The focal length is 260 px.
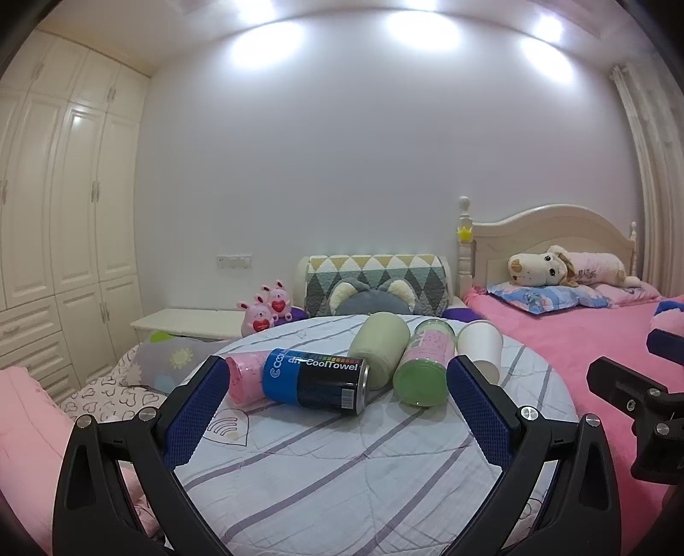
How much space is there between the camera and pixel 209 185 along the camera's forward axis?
1.381m

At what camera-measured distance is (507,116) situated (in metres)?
1.068

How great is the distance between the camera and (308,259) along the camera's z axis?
1.302 metres

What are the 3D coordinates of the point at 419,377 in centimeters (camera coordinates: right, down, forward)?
(8.8, 10.3, 25.8)

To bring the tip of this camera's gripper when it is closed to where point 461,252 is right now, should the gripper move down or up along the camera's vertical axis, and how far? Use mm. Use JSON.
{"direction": "up", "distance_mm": 182}

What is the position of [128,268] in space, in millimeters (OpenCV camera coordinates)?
(-1533, -89, 1498)

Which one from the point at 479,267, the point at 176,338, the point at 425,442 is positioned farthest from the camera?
the point at 479,267

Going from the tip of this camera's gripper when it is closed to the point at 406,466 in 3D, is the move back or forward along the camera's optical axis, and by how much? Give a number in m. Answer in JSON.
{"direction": "forward", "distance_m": 0.046}

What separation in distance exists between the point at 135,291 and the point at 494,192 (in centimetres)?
245.5

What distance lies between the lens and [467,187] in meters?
1.198

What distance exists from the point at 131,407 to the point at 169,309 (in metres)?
0.925

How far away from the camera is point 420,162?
120.9cm

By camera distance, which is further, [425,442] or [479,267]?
[479,267]

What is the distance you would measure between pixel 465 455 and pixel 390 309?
84.4 centimetres

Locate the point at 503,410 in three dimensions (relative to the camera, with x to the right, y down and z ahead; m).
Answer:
(0.053, 0.041, 0.064)

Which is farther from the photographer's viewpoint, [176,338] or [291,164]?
[291,164]

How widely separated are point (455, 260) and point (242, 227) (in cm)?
117.9

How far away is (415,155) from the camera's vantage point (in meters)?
1.204

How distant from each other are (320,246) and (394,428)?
46.86 inches

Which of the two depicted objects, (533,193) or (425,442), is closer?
(425,442)

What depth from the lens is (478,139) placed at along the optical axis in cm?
113.2

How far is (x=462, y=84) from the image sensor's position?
1.072 meters

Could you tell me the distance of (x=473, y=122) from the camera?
3.652 feet

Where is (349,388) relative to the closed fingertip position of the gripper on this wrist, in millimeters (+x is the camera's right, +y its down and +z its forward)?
(12, 70, 111)

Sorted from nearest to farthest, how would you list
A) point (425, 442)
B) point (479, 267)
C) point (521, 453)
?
1. point (521, 453)
2. point (425, 442)
3. point (479, 267)

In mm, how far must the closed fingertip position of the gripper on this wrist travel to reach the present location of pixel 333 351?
303

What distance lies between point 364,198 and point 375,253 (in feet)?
0.947
